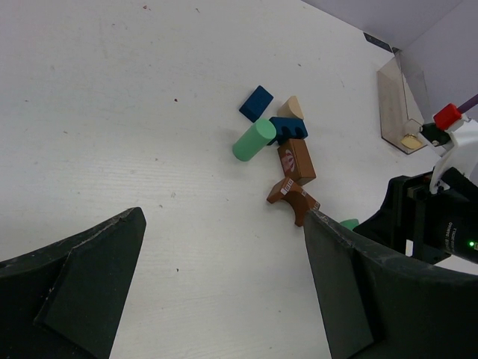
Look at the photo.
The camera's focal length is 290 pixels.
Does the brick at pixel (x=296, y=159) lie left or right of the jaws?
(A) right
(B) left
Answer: A
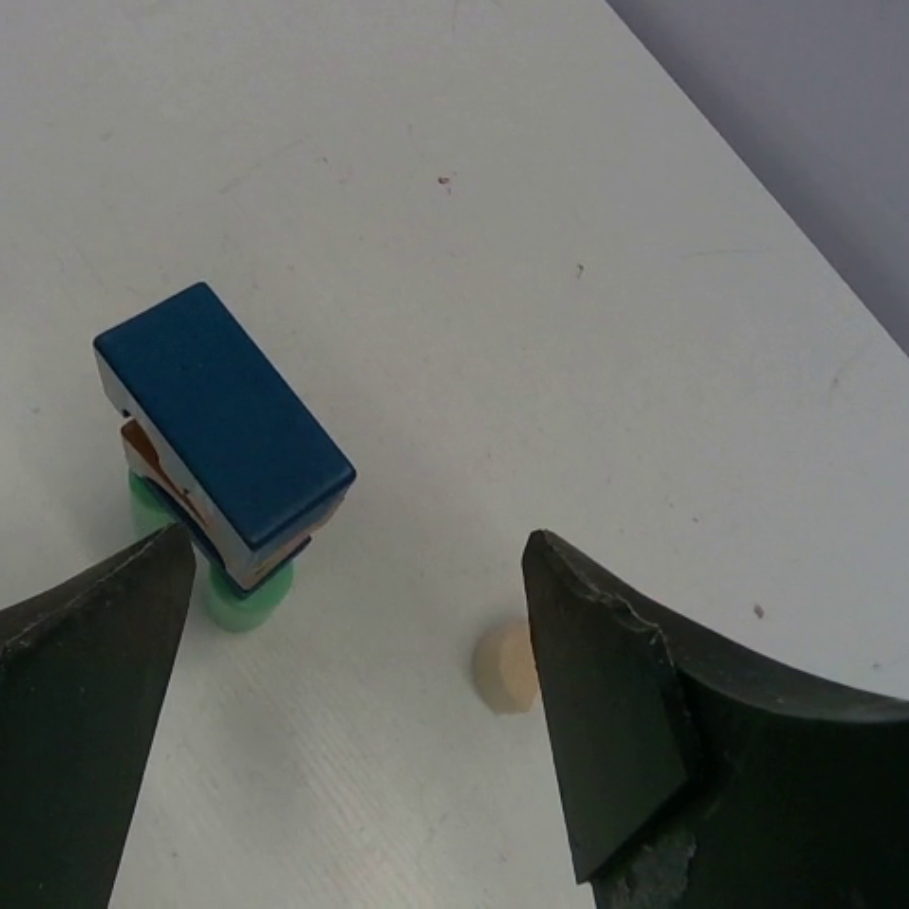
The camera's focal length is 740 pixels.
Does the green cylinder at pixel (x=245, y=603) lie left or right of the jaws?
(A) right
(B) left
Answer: B
